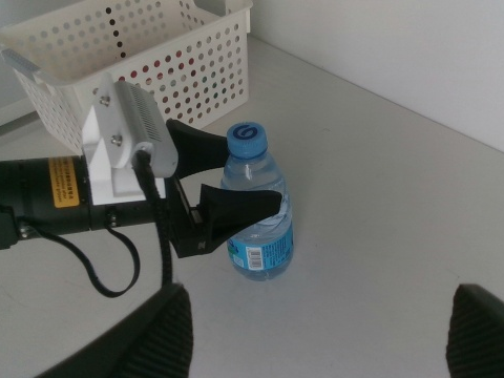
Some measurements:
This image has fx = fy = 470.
Edge to edge, how wide is the blue cap, in meters?
0.03
Please estimate how far the bottle at (x=261, y=245) lies from the blue cap at (x=246, y=135). Measure in meters.
0.11
